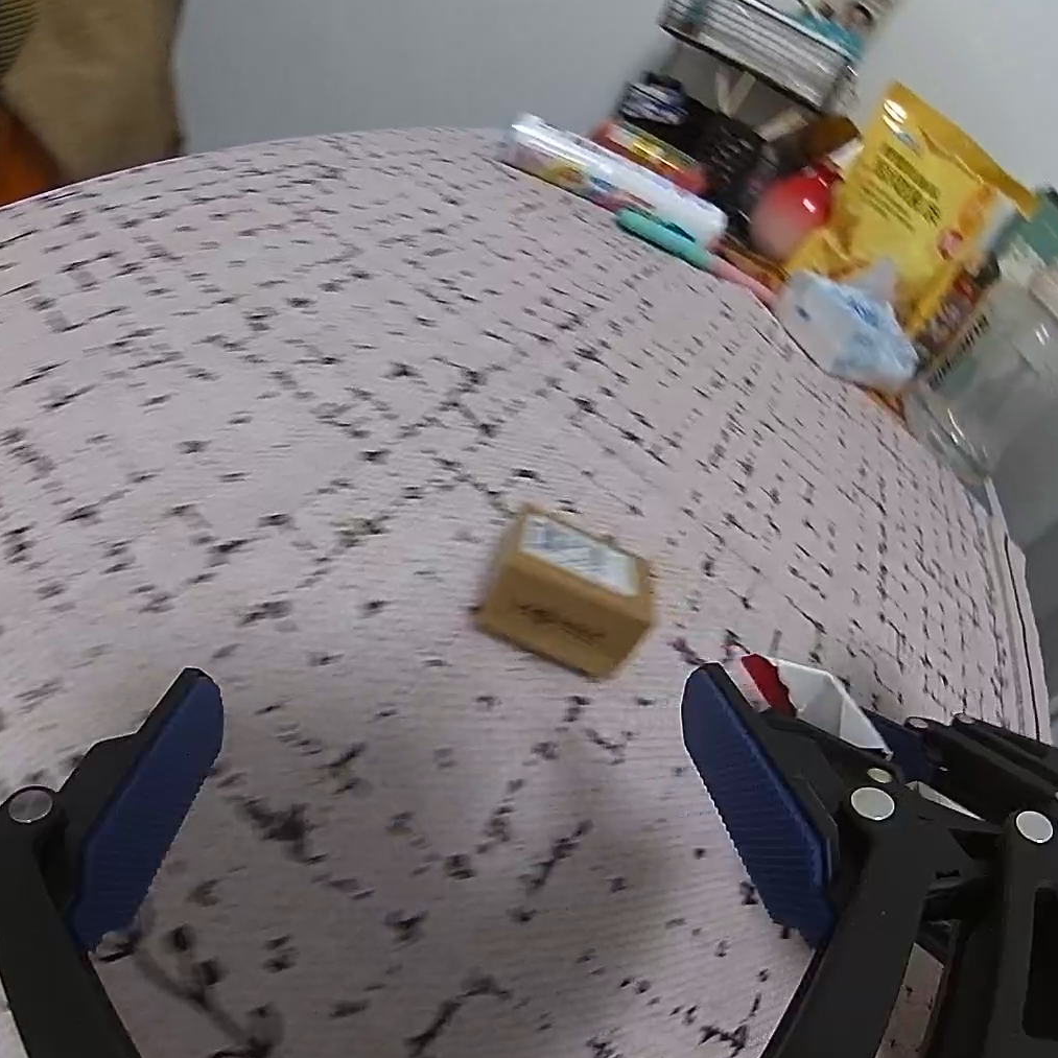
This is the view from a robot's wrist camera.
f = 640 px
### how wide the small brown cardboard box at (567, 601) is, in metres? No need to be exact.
0.05 m

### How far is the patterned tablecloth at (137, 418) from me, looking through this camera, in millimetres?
192 mm

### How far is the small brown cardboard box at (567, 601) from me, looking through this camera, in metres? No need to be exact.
0.17 m

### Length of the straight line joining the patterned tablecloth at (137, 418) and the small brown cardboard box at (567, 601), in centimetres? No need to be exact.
15 cm

